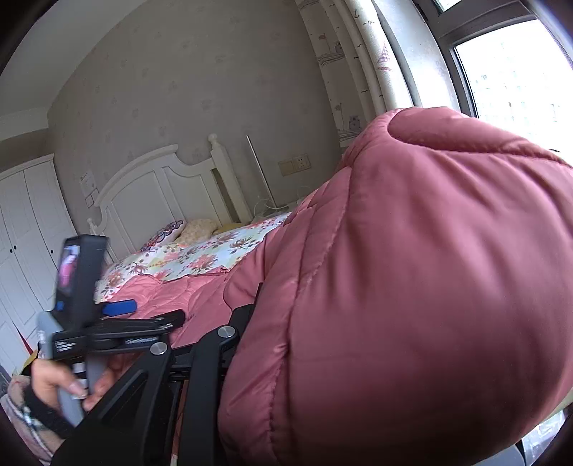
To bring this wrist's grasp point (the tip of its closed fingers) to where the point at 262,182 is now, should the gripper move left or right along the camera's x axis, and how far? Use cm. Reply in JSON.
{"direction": "left", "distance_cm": 14.9}

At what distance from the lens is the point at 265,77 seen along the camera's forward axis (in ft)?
3.282

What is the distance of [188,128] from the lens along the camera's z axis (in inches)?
44.71

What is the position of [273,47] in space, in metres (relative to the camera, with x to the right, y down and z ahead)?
(-0.081, -1.069, 0.908)

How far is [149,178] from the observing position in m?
1.233

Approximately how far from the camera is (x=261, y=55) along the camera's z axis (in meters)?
0.934

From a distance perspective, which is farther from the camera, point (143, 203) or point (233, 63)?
point (143, 203)

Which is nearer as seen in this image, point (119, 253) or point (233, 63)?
point (233, 63)

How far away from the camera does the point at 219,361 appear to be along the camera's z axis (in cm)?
6.4

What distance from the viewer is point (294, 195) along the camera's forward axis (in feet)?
4.180

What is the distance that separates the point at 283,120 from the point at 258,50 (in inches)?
18.93

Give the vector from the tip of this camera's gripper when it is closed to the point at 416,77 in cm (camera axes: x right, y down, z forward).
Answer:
(47.7, -62.8, 42.8)

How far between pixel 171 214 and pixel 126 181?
0.457 meters

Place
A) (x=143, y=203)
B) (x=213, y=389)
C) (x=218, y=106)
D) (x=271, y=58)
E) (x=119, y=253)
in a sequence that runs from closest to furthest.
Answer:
1. (x=213, y=389)
2. (x=271, y=58)
3. (x=218, y=106)
4. (x=143, y=203)
5. (x=119, y=253)

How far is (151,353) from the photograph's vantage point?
0.205 ft

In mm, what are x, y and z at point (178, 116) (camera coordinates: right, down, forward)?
(-685, -750, 1106)

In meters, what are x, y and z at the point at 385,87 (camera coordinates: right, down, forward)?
(0.251, -0.386, 0.435)

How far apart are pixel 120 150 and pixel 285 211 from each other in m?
1.332

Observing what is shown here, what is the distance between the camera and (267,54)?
93.1cm

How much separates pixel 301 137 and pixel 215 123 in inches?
20.25

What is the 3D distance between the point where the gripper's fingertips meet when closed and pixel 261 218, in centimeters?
112.1

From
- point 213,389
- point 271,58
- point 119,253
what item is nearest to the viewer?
point 213,389

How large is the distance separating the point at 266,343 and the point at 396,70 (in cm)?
63.7

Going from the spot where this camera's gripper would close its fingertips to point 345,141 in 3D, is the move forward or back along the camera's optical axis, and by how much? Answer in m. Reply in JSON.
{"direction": "forward", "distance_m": 0.780}

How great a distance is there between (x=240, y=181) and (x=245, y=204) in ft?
0.470

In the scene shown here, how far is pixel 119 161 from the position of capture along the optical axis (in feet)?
4.024

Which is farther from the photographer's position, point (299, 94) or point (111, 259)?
point (111, 259)
